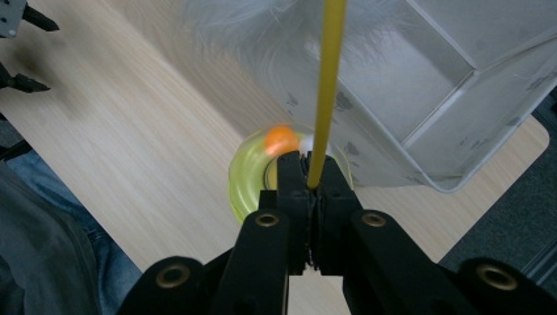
Operator: Which of pixel <548, 208> and pixel <480, 160> is the camera farther from?
Robot: pixel <548, 208>
Operator: Quick one: depth of pixel <82, 243>? No need to be exact.
Robot: 43 cm
Operator: Does pixel <284, 120> sit beyond the 21 cm mark from the camera?
Robot: yes
